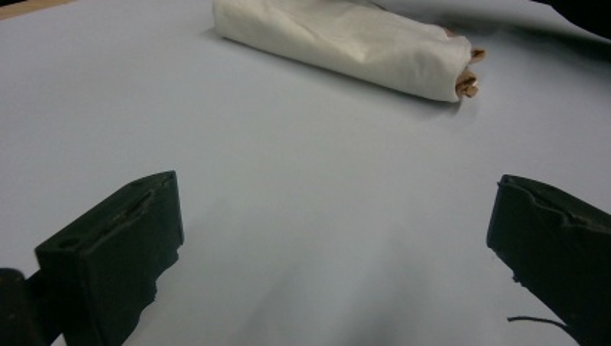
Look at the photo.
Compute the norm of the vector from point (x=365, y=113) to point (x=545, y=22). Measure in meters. 0.323 m
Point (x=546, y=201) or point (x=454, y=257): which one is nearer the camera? point (x=546, y=201)
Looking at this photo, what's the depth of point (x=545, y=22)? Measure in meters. 0.372 m
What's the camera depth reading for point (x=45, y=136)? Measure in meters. 0.184 m
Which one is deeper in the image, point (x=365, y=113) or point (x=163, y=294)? point (x=365, y=113)
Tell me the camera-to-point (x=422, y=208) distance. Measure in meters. 0.164 m
